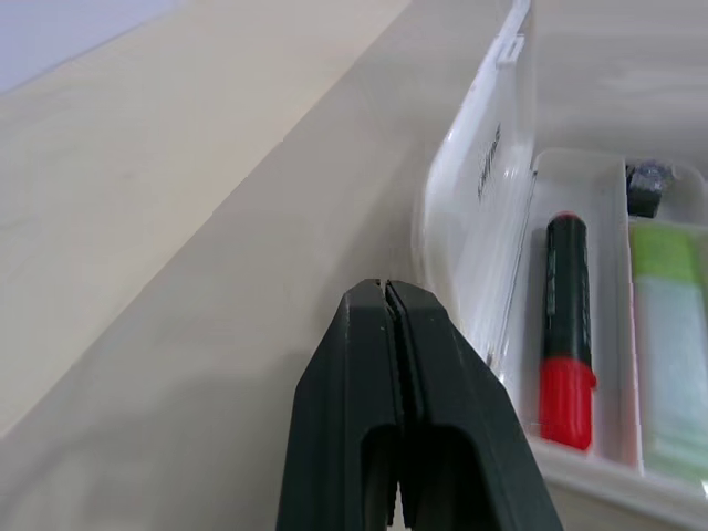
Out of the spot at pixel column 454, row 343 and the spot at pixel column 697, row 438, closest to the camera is the spot at pixel column 454, row 343.
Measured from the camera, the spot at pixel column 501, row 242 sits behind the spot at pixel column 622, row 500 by 0.058 metres.
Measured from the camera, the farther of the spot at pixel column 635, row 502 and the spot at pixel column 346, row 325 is the spot at pixel column 635, row 502.
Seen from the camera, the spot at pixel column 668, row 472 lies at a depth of 0.129 metres.
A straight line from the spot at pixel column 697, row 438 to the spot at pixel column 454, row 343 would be 0.119 metres long.
